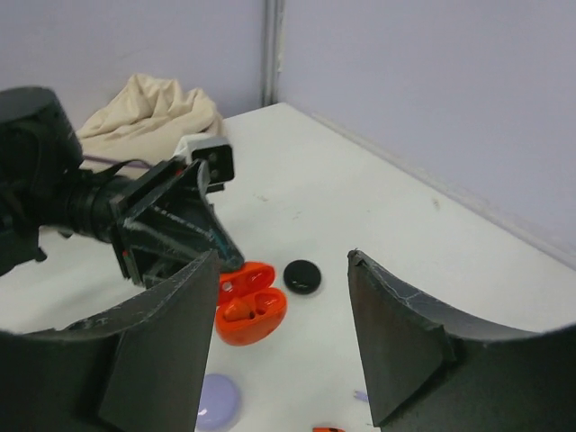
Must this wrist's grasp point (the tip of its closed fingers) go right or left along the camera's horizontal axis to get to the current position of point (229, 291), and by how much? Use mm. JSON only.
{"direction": "left", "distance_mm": 35}

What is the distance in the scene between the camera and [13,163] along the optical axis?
0.244 metres

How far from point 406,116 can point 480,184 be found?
17.1 cm

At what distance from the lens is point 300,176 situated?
623 mm

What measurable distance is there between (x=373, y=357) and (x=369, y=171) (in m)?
0.577

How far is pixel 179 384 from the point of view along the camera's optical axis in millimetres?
93

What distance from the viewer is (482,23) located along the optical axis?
0.474 m

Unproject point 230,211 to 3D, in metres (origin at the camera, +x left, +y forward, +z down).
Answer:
(0.088, 0.542, -0.009)

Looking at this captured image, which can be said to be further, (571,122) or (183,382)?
(571,122)

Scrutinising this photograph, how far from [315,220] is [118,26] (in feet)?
1.514

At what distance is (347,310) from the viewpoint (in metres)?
0.425

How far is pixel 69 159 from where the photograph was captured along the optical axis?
0.267m

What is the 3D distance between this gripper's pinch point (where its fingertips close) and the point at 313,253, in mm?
345

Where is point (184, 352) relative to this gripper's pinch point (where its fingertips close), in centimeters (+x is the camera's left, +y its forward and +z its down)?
(2.7, -5.1, 2.1)

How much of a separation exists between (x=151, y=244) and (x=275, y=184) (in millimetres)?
383

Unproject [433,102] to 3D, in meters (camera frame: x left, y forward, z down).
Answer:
(-0.240, 0.577, -0.190)

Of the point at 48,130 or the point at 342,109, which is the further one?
the point at 342,109

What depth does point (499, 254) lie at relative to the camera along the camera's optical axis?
0.516 meters

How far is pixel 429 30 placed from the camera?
1.743 feet

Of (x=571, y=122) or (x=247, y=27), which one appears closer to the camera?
(x=571, y=122)

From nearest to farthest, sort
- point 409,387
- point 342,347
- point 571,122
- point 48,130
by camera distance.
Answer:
1. point 409,387
2. point 48,130
3. point 342,347
4. point 571,122

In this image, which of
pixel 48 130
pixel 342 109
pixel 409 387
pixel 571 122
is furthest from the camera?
pixel 342 109

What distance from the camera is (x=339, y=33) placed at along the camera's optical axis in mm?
656

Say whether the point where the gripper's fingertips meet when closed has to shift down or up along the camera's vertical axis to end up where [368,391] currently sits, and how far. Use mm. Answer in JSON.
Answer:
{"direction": "down", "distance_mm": 41}

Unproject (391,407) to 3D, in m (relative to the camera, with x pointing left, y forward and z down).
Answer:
(-0.027, 0.090, 0.049)

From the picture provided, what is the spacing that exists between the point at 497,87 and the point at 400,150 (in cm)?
19.8

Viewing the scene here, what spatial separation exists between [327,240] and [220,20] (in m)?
0.495
